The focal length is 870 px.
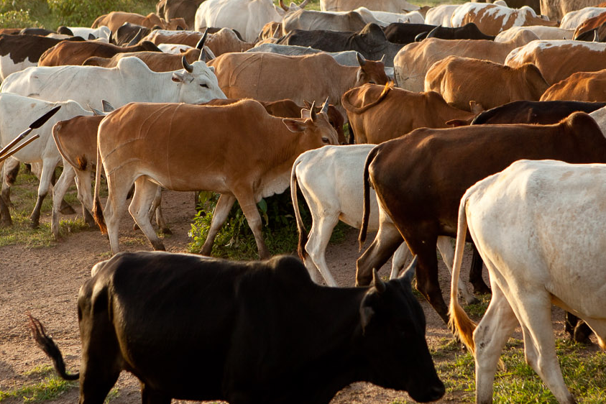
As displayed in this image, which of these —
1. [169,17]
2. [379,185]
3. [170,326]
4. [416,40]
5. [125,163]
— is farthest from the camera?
[169,17]

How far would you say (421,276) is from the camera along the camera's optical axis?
5.87m

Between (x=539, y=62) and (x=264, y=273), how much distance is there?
701 centimetres

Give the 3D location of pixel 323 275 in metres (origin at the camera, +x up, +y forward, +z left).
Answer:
(-0.58, 6.99, -0.16)

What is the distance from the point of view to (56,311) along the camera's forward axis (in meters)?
7.06

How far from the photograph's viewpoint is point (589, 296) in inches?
167

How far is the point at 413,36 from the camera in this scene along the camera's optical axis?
13.7 metres

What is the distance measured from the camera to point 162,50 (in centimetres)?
1364

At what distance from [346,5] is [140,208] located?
12655mm

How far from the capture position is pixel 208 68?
35.5 feet

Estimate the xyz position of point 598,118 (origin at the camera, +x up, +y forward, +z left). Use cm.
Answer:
(64, 660, -226)

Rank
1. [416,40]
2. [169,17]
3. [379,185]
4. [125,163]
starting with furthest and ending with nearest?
[169,17]
[416,40]
[125,163]
[379,185]

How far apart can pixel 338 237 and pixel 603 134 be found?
2.91 m

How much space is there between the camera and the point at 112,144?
8.19 m

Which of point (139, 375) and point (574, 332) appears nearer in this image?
point (139, 375)

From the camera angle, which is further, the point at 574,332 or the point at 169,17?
the point at 169,17

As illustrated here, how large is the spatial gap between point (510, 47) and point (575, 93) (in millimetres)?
3297

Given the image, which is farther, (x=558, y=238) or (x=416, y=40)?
(x=416, y=40)

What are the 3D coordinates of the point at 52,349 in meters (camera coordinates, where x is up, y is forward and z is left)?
(-0.74, 4.43, 1.25)

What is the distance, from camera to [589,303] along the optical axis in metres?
4.26

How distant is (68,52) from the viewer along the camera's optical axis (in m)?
12.9

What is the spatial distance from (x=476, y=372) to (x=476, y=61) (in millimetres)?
5633

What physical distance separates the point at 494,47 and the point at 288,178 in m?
4.43
